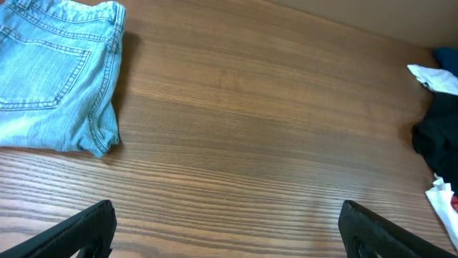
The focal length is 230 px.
1. Move the end effector until it points at the shorts at x=61, y=35 — how far in each direction, sideways and vertical?
[A] 27.7 cm to the left; 4.5 cm down
[B] 27.7 cm to the right; 4.5 cm up
[C] 27.7 cm to the left; 4.5 cm up
[D] 27.7 cm to the right; 4.5 cm down
C
2. How far does the arm still need to advance before the fingertips are even with the shorts at x=61, y=35?
[A] 48.3 cm
[B] 99.8 cm
[C] 69.4 cm
[D] 33.6 cm
D
